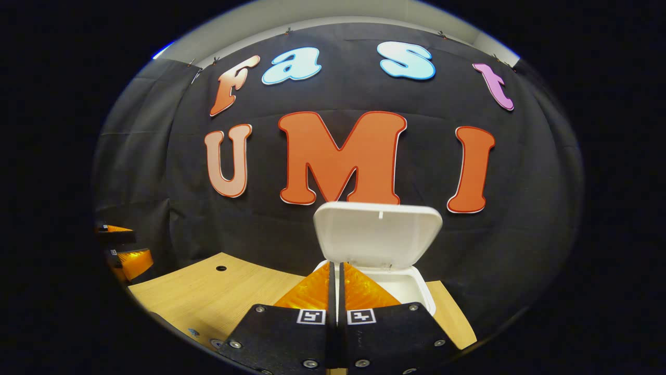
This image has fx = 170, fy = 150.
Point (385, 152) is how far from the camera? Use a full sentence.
In this image, the depth of point (385, 152) is roughly 37.7 cm.

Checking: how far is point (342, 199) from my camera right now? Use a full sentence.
In camera coordinates, point (342, 199) has a depth of 43.0 cm.

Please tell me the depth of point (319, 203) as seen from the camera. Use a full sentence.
Point (319, 203) has a depth from the camera of 44.7 cm.

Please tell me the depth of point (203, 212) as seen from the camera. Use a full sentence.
The depth at point (203, 212) is 57.1 cm.

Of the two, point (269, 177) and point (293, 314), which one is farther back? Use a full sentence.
Comparing how far point (269, 177) and point (293, 314) are from the camera, the farther is point (269, 177).

